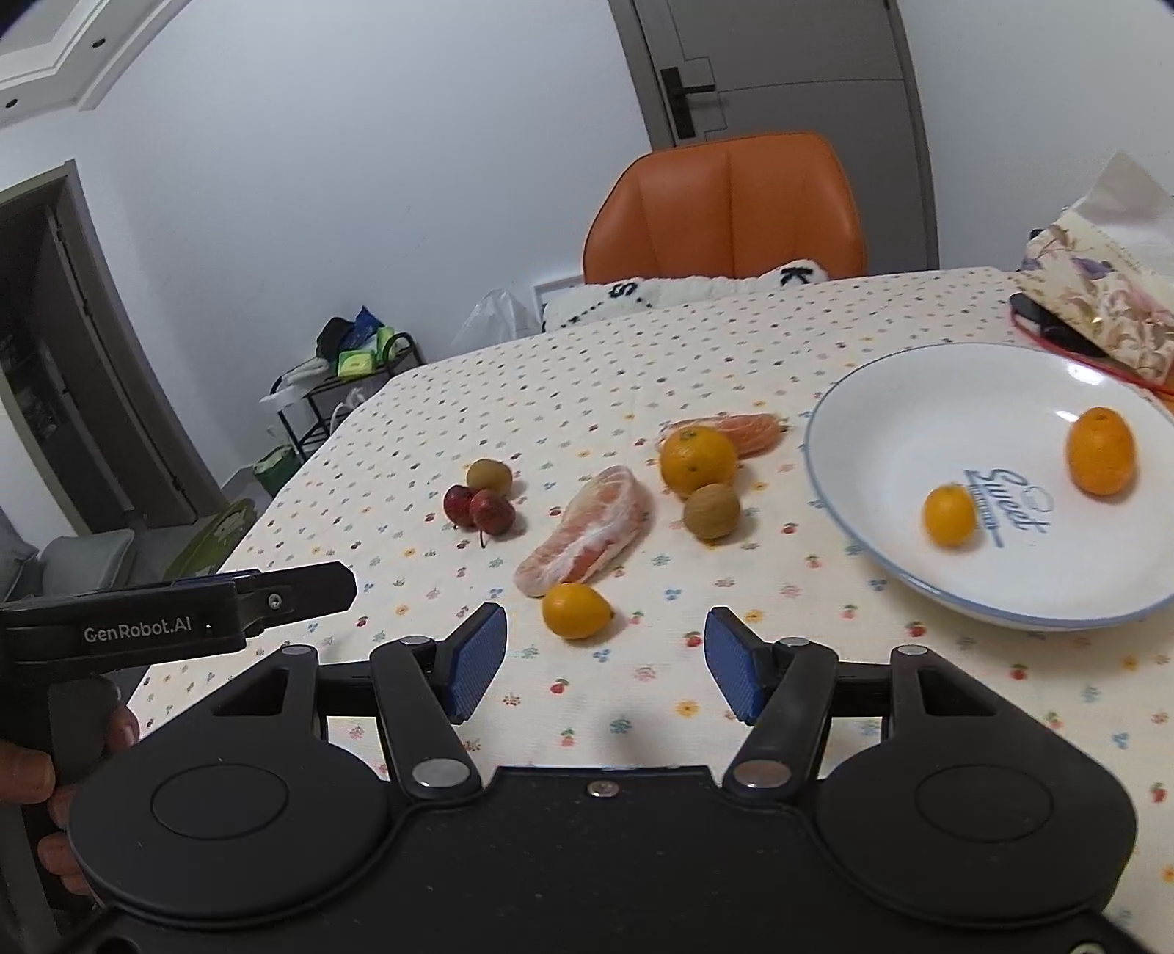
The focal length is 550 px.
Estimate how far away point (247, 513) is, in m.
2.211
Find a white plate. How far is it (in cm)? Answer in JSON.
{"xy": [866, 410], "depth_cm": 25.9}
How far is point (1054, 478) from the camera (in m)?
0.205
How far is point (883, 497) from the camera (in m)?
0.233
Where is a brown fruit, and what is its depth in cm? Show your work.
Pixel: (712, 510)
Endpoints: (685, 527), (739, 500)
Size in pixels = sqrt((739 - 685)**2 + (527 - 500)**2) = 60 px
Actual size ~ 2.8 cm
Depth = focal length * actual size / size in pixels = 550 * 2.8 / 60 = 25.7 cm
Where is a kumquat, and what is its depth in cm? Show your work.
Pixel: (577, 608)
Endpoints: (549, 589), (598, 633)
Size in pixels = sqrt((598 - 549)**2 + (633 - 589)**2) = 66 px
Actual size ~ 2.8 cm
Depth = focal length * actual size / size in pixels = 550 * 2.8 / 66 = 23.3 cm
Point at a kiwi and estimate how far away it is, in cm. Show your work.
Pixel: (490, 475)
Endpoints: (467, 470), (512, 482)
Size in pixels = sqrt((512 - 467)**2 + (482 - 470)**2) = 47 px
Actual size ~ 2.9 cm
Depth = focal length * actual size / size in pixels = 550 * 2.9 / 47 = 33.9 cm
